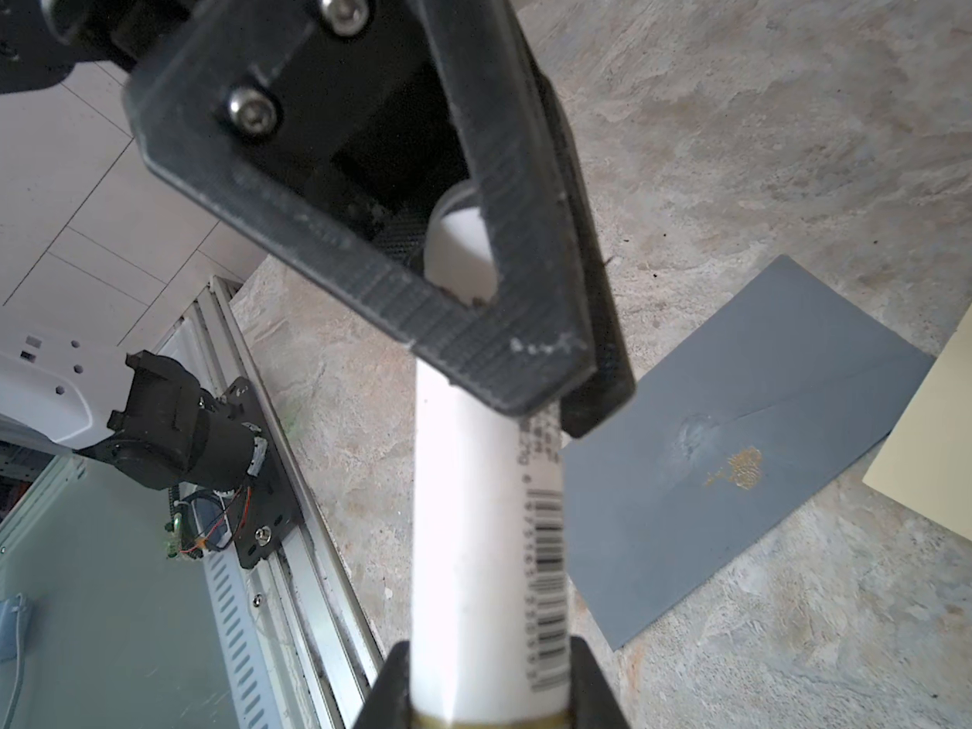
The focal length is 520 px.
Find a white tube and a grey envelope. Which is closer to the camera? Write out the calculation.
White tube: pixel (489, 645), depth ≈ 7.3 cm
Grey envelope: pixel (788, 384), depth ≈ 29.7 cm
Comparison: 7.3 < 29.7
Closer to the camera: white tube
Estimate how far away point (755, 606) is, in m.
0.268
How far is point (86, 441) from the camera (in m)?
0.371
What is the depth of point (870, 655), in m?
0.240
